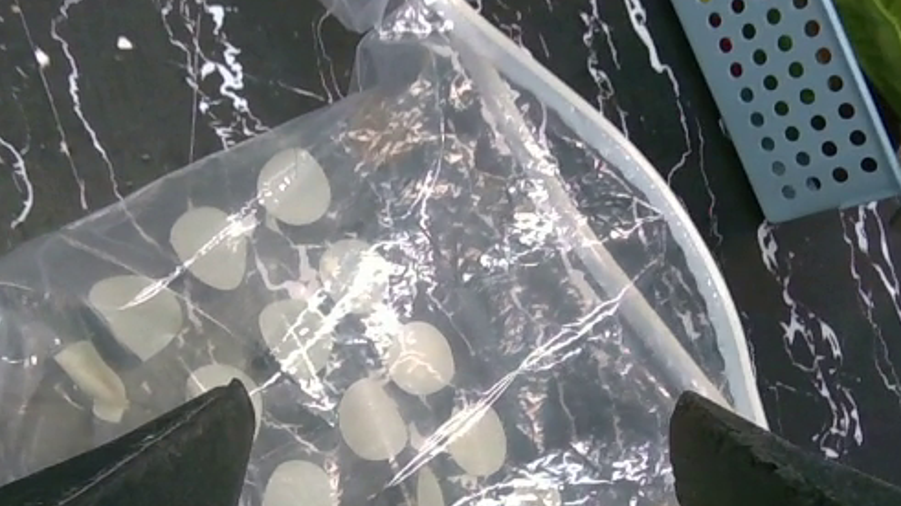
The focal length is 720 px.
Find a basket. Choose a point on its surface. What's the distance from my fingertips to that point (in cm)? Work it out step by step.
Where the fingertips would meet: at (454, 406), depth ≈ 14.9 cm
Basket: at (771, 72), depth ≈ 37.3 cm
Ahead = object depth − fingertip depth = 37.3 − 14.9 = 22.4 cm
Right of the fingertips ≈ 16.3 cm
Down from the fingertips ≈ -14.6 cm
Straight-line distance = √(ahead² + right² + down²) = √(22.4² + 16.3² + (-14.6)²) = 31.3 cm
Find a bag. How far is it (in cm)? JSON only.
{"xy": [404, 402], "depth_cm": 27.8}
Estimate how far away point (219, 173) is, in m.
0.256
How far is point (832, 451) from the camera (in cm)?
42.1
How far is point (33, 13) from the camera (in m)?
0.232
